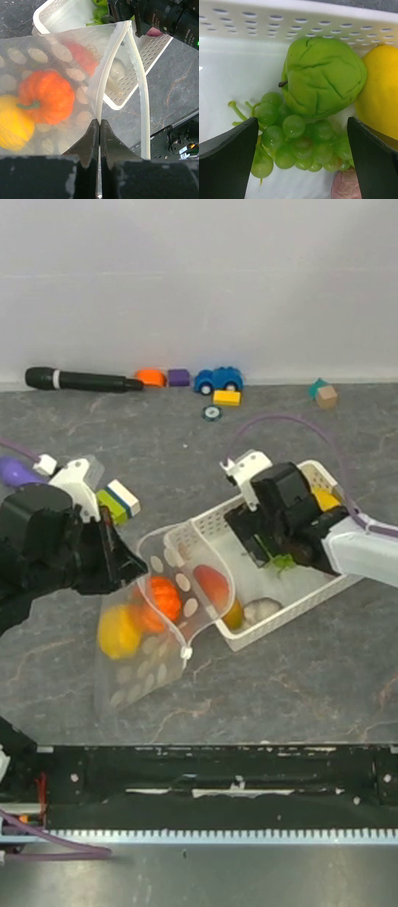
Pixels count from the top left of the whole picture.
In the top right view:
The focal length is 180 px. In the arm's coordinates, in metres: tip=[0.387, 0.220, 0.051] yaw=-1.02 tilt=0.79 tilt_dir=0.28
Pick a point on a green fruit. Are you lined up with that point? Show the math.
Green fruit: at (322, 74)
Spot straight below the gripper: (302, 120)
Offset right in the image ≈ 0.008 m
Offset up in the image ≈ 0.037 m
Image right, in the arm's axes = (cos(yaw), sin(yaw)) = (cos(-1.02), sin(-1.02)) = (0.523, -0.852)
Image up, in the arm's axes = (-sin(yaw), cos(yaw)) = (0.852, 0.523)
Move = offset right * image right + offset up * image up = 0.008 * (0.523, -0.852) + 0.037 * (0.852, 0.523) = (0.036, 0.013) m
Goal = tip + move = (0.387, 0.220) + (0.036, 0.013) = (0.423, 0.233) m
Distance to move = sqrt(0.036^2 + 0.013^2) = 0.038 m
Lined up (within 0.02 m)? 0.038 >= 0.02, so no
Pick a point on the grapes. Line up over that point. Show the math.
Grapes: at (310, 150)
Spot straight below the gripper: (302, 120)
Offset right in the image ≈ 0.004 m
Offset up in the image ≈ -0.021 m
Image right, in the arm's axes = (cos(yaw), sin(yaw)) = (cos(-1.02), sin(-1.02)) = (0.523, -0.852)
Image up, in the arm's axes = (-sin(yaw), cos(yaw)) = (0.852, 0.523)
Move = offset right * image right + offset up * image up = 0.004 * (0.523, -0.852) + (-0.021) * (0.852, 0.523) = (-0.016, -0.014) m
Goal = tip + move = (0.387, 0.220) + (-0.016, -0.014) = (0.371, 0.206) m
Distance to move = sqrt((-0.016)^2 + (-0.014)^2) = 0.021 m
Lined up before the move (within 0.02 m)? 0.021 >= 0.02, so no
